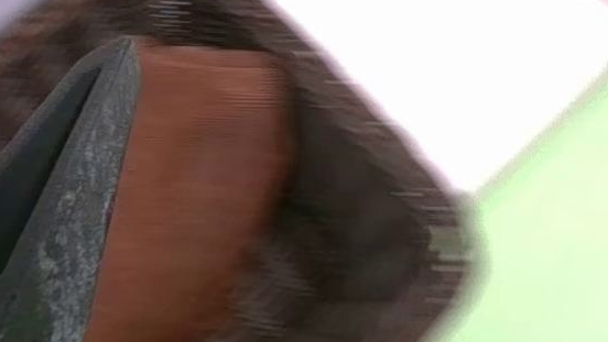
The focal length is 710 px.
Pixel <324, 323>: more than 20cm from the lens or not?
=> yes
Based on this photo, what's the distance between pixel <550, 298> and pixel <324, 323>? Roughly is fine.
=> about 11cm
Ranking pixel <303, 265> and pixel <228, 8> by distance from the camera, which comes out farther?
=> pixel <303, 265>
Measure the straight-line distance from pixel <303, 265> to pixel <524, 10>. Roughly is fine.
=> about 19cm
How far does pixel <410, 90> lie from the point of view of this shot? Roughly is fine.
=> about 38cm
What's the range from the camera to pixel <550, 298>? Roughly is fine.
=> about 34cm
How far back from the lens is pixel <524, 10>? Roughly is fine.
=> about 39cm
